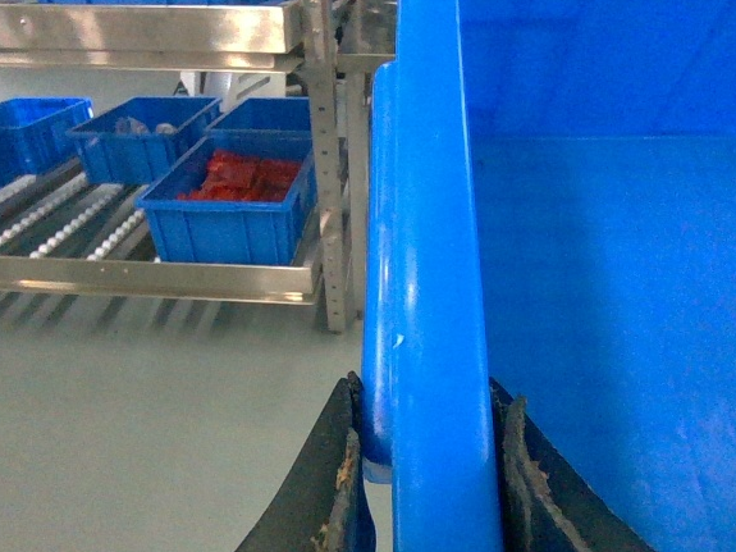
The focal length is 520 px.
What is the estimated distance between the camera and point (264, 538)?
65mm

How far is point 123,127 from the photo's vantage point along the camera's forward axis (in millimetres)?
1671

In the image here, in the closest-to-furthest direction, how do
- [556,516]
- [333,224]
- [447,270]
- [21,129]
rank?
[556,516], [447,270], [333,224], [21,129]

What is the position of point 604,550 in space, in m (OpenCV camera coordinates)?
(0.028, 0.033, 0.061)

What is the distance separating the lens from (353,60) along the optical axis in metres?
1.018

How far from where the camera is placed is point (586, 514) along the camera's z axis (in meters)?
0.065

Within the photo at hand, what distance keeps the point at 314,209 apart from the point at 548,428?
1.117 m

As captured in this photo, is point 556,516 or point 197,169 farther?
point 197,169

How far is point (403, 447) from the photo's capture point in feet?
0.243

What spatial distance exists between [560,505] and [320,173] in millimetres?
1083

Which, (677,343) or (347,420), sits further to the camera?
(677,343)

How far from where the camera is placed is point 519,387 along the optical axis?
0.752ft

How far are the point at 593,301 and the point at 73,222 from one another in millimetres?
1422

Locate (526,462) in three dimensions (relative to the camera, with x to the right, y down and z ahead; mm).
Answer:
(22, 25, 70)

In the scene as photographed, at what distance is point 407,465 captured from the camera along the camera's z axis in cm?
7.3

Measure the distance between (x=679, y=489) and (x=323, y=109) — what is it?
946 millimetres

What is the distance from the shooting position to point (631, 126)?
0.294 m

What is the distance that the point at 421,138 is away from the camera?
0.100 m

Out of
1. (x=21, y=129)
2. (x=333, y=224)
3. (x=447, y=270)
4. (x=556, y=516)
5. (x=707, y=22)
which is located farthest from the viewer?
(x=21, y=129)

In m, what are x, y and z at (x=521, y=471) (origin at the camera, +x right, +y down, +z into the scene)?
(0.021, 0.026, 0.069)

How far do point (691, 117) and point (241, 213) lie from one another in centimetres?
92.0

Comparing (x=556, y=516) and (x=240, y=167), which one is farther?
(x=240, y=167)

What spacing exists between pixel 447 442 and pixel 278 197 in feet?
4.273
